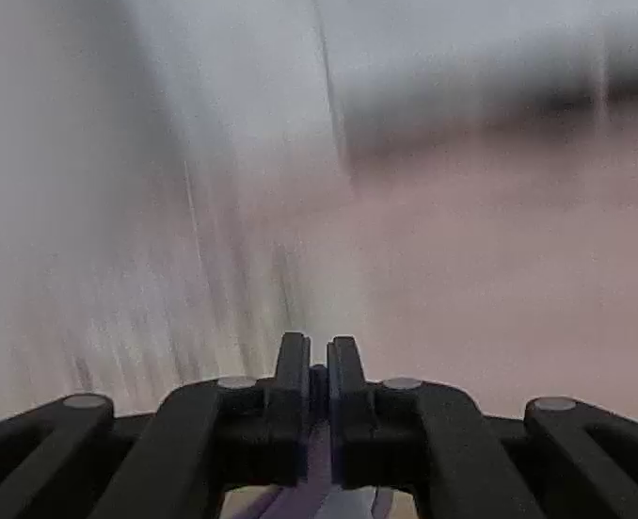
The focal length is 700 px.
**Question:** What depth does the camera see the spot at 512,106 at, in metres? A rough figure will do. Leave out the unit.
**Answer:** 0.65

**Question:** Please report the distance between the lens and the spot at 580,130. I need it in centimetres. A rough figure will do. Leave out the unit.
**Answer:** 61

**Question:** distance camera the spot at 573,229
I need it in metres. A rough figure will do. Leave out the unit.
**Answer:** 0.54

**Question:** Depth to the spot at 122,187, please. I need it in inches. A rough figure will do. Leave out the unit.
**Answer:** 31

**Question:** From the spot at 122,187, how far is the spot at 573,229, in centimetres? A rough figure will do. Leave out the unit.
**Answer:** 50

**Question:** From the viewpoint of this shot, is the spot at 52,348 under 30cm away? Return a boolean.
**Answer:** False

